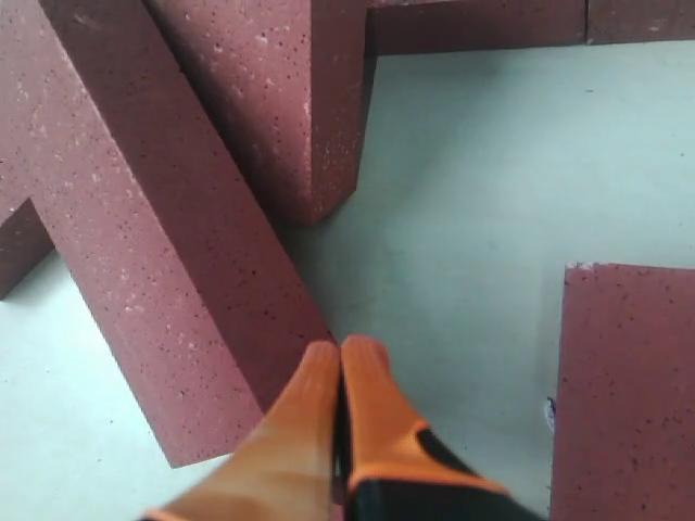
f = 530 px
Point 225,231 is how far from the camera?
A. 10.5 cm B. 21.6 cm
B

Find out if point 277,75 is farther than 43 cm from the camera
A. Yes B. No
B

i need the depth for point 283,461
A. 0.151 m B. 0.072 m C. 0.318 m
B

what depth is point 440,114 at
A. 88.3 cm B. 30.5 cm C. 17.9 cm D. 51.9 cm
B

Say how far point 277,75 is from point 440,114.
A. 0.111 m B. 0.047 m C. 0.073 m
A

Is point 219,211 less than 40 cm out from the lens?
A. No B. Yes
B

